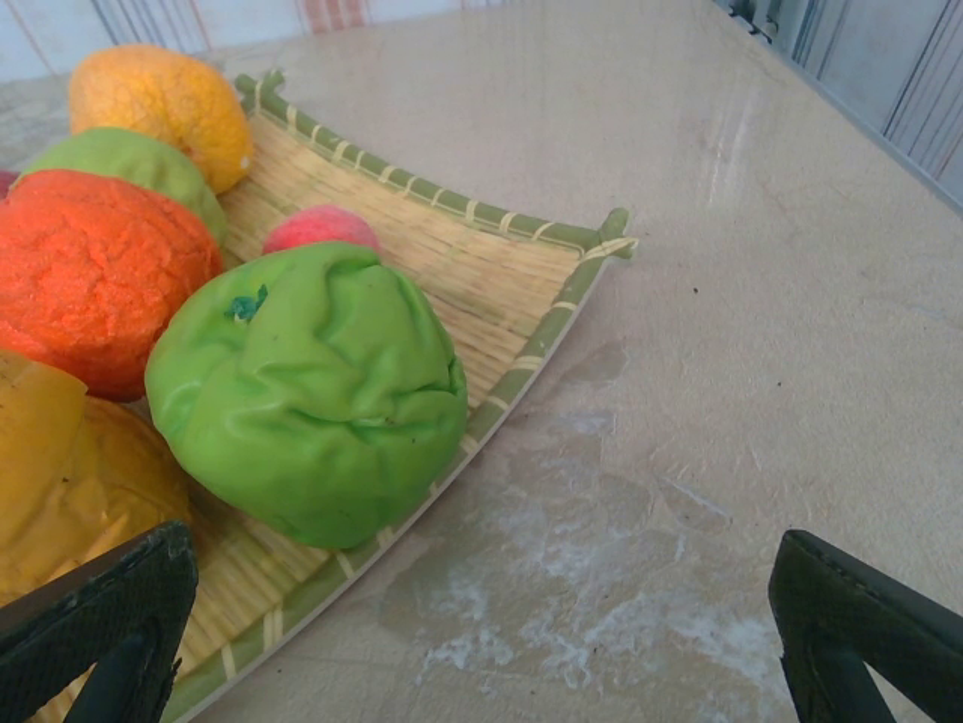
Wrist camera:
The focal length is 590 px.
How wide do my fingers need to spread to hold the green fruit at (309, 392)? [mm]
roughly 71 mm
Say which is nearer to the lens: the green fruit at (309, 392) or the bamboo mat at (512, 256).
That's the green fruit.
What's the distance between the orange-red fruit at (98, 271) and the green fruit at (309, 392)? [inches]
Roughly 2.4 in in a straight line.
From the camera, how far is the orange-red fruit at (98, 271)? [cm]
13.4 cm from the camera.
